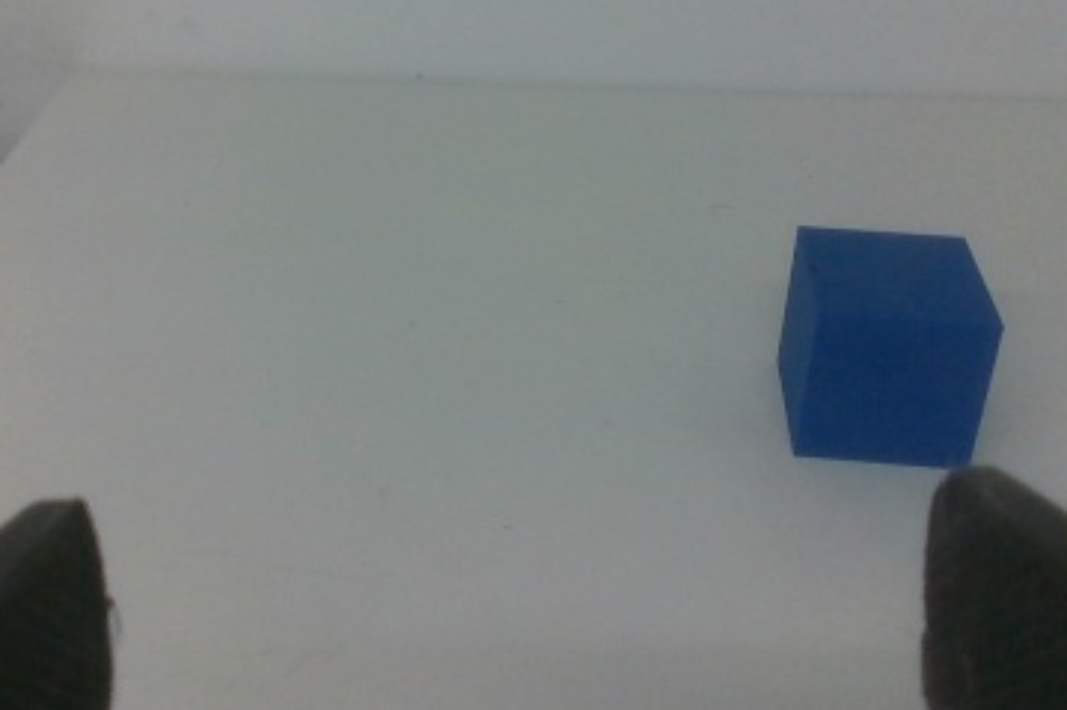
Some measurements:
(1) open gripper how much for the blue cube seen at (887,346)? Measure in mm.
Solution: About 62 mm.
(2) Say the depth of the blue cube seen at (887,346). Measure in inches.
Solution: About 14.4 in.
